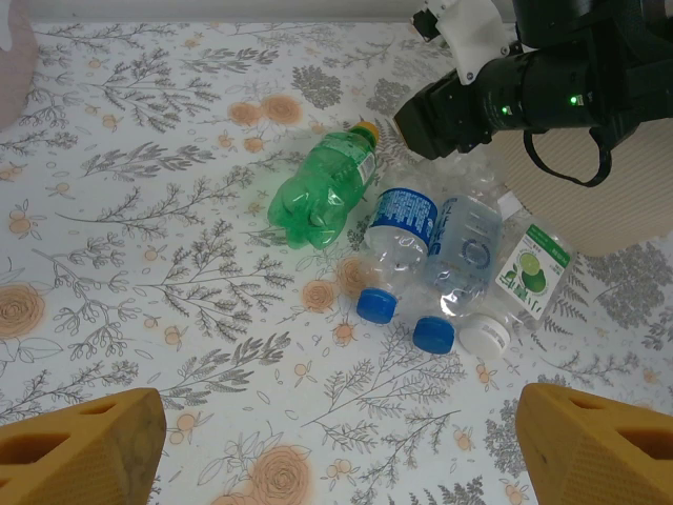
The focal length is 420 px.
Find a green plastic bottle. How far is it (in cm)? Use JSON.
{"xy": [311, 204], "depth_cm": 31.7}
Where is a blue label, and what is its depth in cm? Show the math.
Pixel: (405, 209)
Opposite edges: (377, 203), (433, 222)
Span in the image = sqrt((433 - 377)**2 + (222 - 203)**2) = 59 px
Real span ~ 5.1 cm
Depth = focal length * real span / span in the image = 420 * 5.1 / 59 = 36.3 cm
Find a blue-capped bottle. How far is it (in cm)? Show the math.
Pixel: (393, 255)
Opposite edges: (365, 232), (427, 248)
Span in the image = sqrt((427 - 365)**2 + (248 - 232)**2) = 64 px
Real span ~ 5.4 cm
Depth = focal length * real span / span in the image = 420 * 5.4 / 64 = 35.4 cm
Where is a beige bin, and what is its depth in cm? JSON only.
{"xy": [17, 37], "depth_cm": 32.3}
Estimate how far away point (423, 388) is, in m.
0.35
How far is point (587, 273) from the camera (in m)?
0.47
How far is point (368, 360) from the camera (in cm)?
34.6
